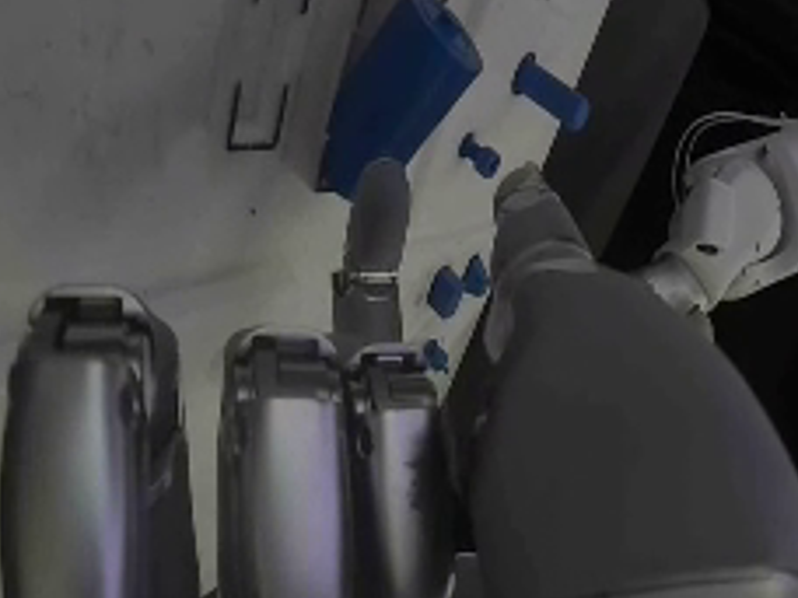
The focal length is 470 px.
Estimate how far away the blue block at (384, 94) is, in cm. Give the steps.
Real size ≈ 3.1 cm
Edges: (352, 73), (433, 128)
Size in pixels = √((433 - 352)² + (128 - 73)²) = 98 px
Depth = focal length · real size / size in pixels = 470 · 3.1 / 98 = 14.9 cm
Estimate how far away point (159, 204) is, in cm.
13.2
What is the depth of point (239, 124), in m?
0.134
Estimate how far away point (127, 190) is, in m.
0.120
